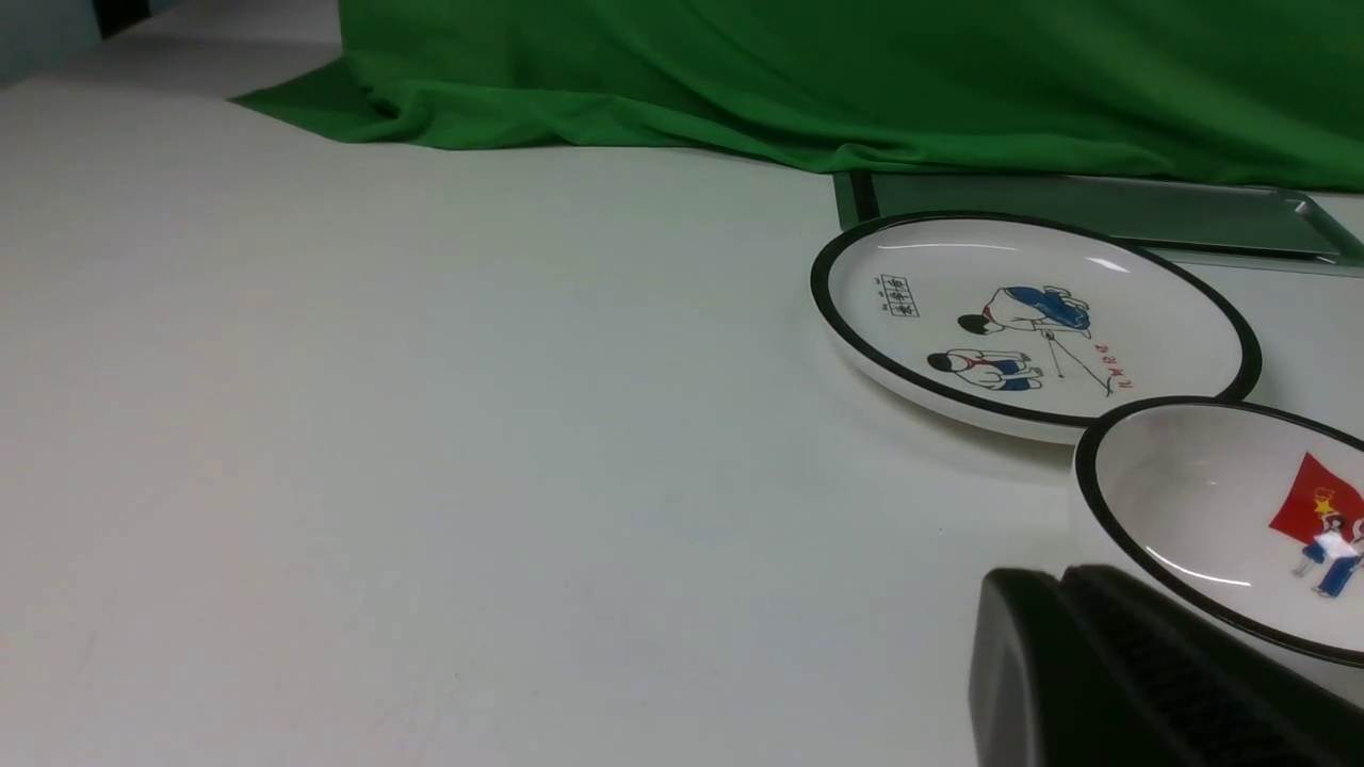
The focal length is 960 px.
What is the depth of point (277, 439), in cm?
36.8
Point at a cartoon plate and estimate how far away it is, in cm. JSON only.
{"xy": [1016, 321], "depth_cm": 45.9}
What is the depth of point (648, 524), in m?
0.340
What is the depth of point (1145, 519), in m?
0.317
